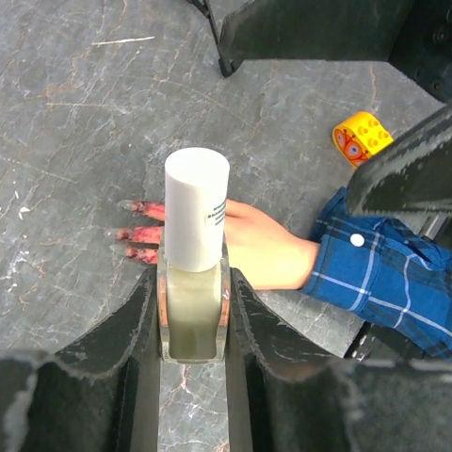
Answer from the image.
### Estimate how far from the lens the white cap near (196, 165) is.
9.7cm.

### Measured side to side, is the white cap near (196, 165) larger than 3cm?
Nope.

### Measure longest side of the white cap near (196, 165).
3.3cm.

